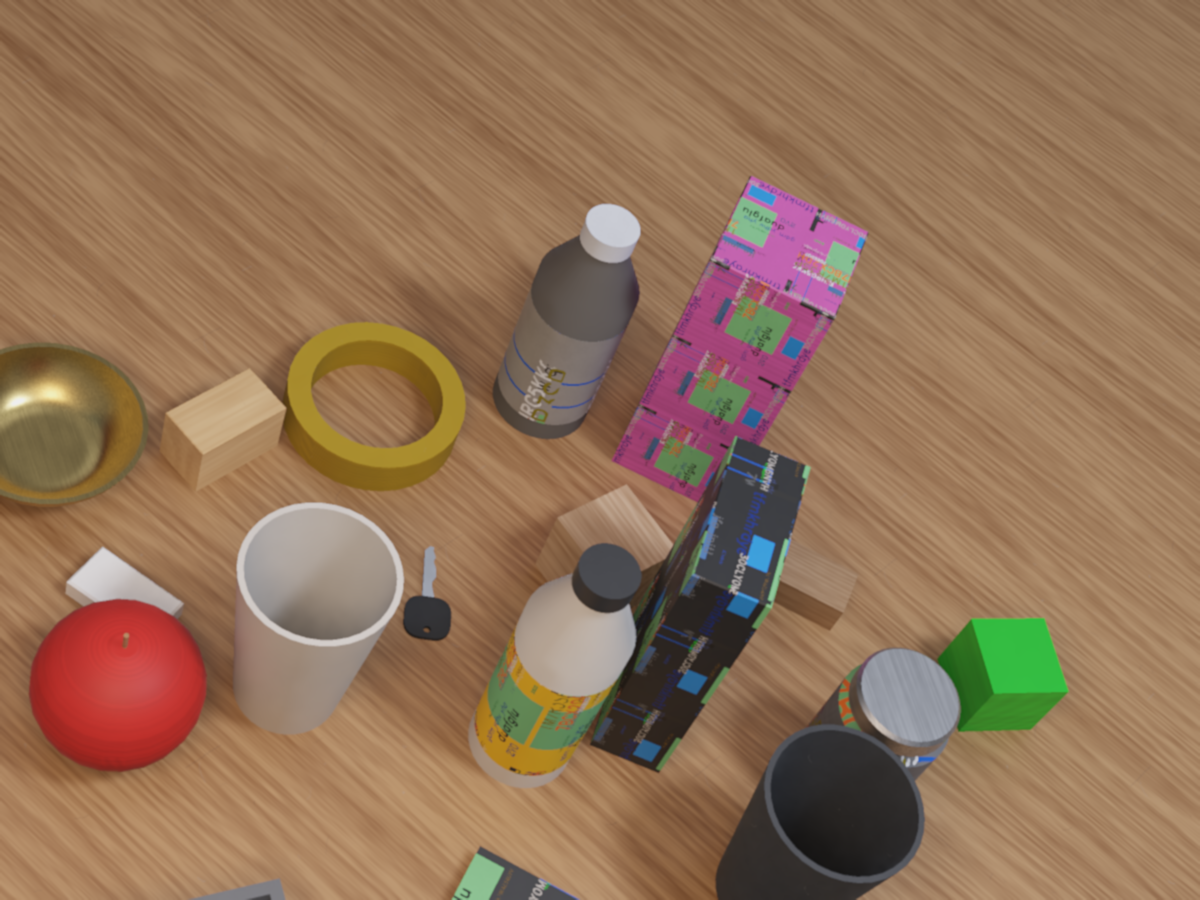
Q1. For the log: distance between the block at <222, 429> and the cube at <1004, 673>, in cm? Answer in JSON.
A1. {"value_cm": 45}

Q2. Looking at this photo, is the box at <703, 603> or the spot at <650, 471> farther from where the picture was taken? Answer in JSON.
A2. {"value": "spot at <650, 471>"}

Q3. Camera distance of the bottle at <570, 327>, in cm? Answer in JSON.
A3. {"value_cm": 104}

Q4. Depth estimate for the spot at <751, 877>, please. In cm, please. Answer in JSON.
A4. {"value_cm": 94}

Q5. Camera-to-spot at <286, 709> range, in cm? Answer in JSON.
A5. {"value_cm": 94}

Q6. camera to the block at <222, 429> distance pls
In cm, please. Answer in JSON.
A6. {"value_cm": 102}

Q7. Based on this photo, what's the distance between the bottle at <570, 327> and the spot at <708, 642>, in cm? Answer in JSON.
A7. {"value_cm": 22}

